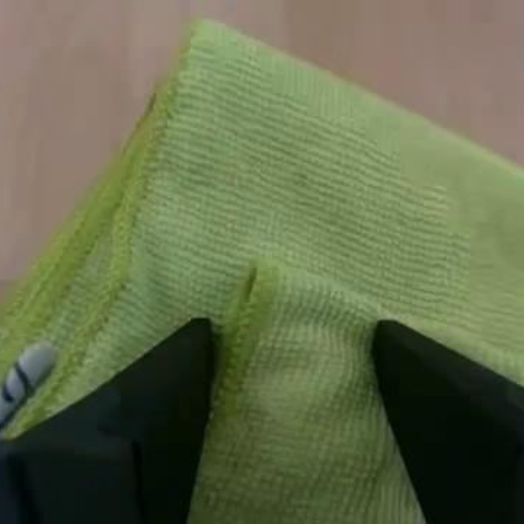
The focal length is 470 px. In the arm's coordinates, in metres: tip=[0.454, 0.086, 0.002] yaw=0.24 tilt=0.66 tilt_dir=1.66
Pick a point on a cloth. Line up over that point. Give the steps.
Cloth: at (296, 380)
Going straight down, the gripper lands at: (305, 338)
Gap right in the picture ≈ -0.002 m
Gap up in the picture ≈ -0.010 m
Picture right, in the arm's axes = (cos(yaw), sin(yaw)) = (cos(0.24), sin(0.24)) = (0.971, 0.238)
Picture up, in the arm's axes = (-sin(yaw), cos(yaw)) = (-0.238, 0.971)
Move = gap right × picture right + gap up × picture up = -0.002 × (0.971, 0.238) + (-0.010) × (-0.238, 0.971) = (0.000, -0.010) m
Target = tip + move = (0.454, 0.086) + (0.000, -0.010) = (0.454, 0.076) m
Distance to move = √(0.000² + (-0.010)²) = 0.010 m
Lined up before moving (within 0.02 m)? 0.010 < 0.02, so yes
